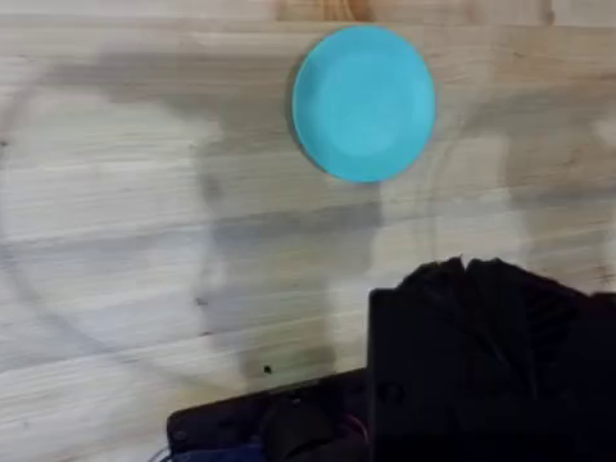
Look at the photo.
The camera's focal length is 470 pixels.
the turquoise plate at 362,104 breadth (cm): 11.5
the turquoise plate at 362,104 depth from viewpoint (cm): 35.6
